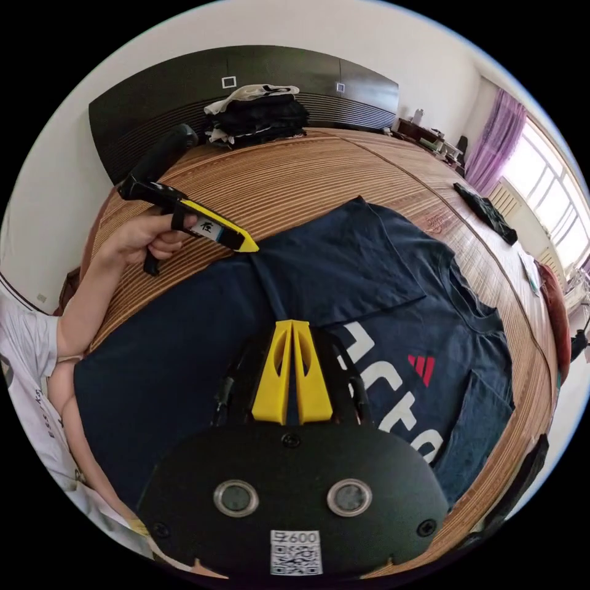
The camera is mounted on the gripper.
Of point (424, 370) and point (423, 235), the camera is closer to point (424, 370).
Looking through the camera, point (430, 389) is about 18.8 centimeters away.
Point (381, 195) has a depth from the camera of 37.0 centimeters.
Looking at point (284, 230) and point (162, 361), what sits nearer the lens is point (162, 361).
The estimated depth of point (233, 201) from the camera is 33.3 centimeters.
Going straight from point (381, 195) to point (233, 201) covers 36.9 centimeters.
